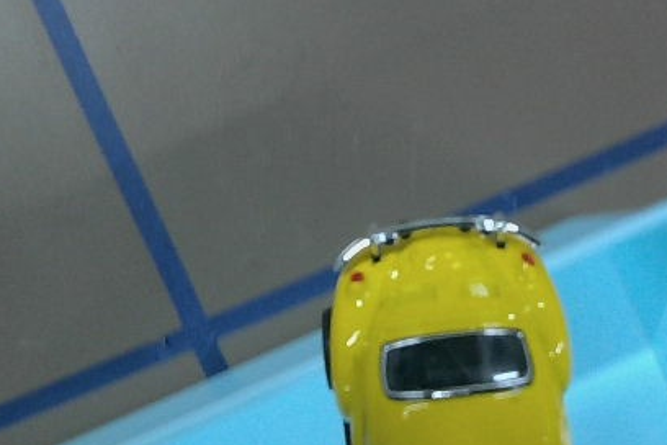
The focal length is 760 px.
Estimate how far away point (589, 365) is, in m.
0.31
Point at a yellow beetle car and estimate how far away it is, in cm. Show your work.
Position in the image: (445, 334)
Edge pixels: (348, 433), (565, 417)
Size in the image = √((565 - 348)² + (433 - 417)²) = 218 px
Physical size ≈ 4.2 cm
Depth = focal length · physical size / size in the image = 760 · 4.2 / 218 = 14.6 cm
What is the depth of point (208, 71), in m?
0.30
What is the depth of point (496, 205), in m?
0.30
